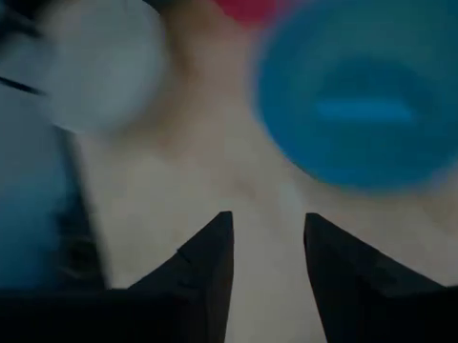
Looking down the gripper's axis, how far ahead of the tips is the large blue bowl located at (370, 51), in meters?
0.18
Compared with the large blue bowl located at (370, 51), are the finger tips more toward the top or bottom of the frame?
bottom
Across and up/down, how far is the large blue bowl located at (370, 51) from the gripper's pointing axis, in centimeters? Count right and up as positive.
10, 6
